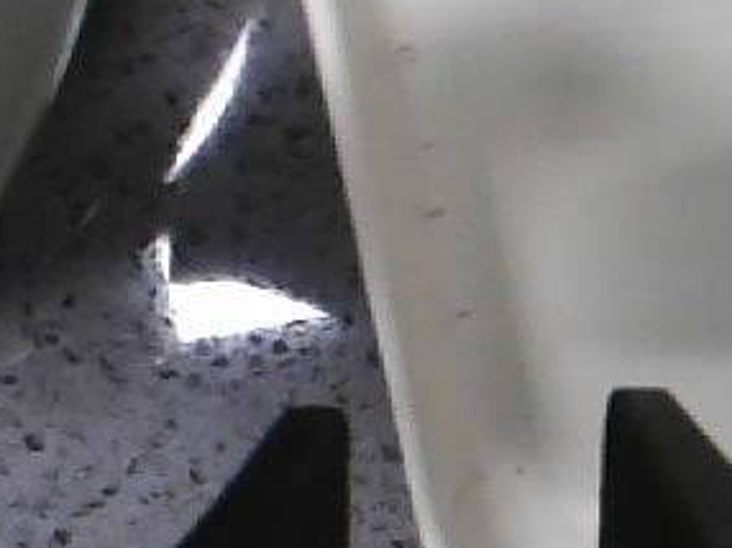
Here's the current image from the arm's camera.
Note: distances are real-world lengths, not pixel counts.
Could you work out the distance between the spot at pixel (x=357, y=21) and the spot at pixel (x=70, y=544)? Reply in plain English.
The distance is about 7.9 cm.

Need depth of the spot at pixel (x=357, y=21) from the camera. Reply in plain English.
About 14.1 cm from the camera.

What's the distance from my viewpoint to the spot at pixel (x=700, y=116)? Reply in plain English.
14.1 cm or so.

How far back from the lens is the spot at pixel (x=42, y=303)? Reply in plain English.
Somewhere near 16.2 cm.

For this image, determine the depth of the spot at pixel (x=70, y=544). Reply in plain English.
17.1 cm or so.

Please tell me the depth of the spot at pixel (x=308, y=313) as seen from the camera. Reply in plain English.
I'd say 15.6 cm.

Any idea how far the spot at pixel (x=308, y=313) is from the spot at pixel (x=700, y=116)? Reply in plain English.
approx 5.3 cm

